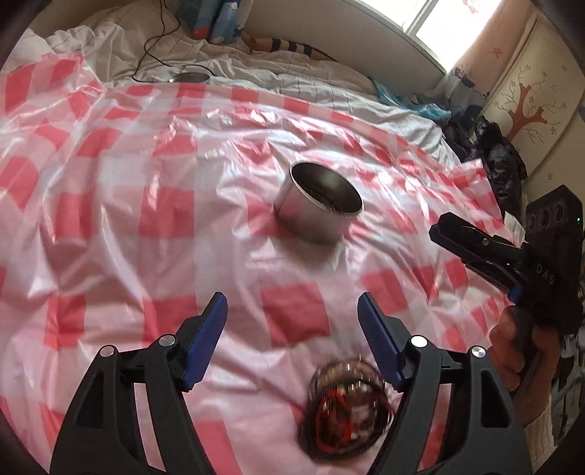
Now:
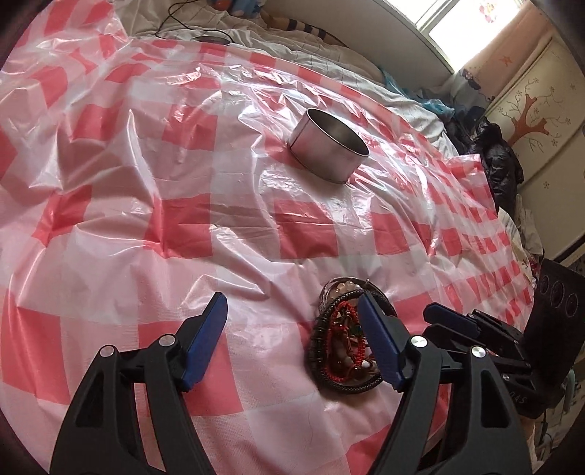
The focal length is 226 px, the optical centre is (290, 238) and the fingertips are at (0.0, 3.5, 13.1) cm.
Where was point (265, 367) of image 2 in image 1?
[261, 450]
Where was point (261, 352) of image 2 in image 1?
[257, 439]
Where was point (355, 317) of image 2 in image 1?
[343, 403]
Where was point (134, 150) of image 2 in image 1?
[114, 254]
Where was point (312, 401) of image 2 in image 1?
[305, 468]
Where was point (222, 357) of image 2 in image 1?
[224, 445]
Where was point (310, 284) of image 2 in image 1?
[303, 367]
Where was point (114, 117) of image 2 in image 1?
[89, 210]
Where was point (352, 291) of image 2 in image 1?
[342, 377]
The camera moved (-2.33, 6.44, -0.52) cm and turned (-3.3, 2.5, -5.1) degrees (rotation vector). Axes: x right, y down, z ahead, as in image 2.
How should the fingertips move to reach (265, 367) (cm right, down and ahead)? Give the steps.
Match in image 1: (261, 450)
Lens distortion: too large to triangulate
Estimated depth ≈ 11.9 cm
Right of the camera ≈ -1.5 cm
Down from the camera ≈ 7.7 cm
Offset = (right, down, depth) - fingertips = (-1.5, 7.7, 11.9) - (0.0, 3.5, 13.1) = (-1.5, 4.2, -1.2) cm
Would closing now pinch that exact spot? no
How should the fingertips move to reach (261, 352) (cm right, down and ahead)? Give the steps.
Match in image 1: (257, 439)
Lens distortion: too large to triangulate
Estimated depth ≈ 12.6 cm
Right of the camera ≈ -1.8 cm
Down from the camera ≈ 7.0 cm
Offset = (right, down, depth) - fingertips = (-1.8, 7.0, 12.6) - (0.0, 3.5, 13.1) = (-1.8, 3.5, -0.5) cm
Would closing now pinch that exact spot? no
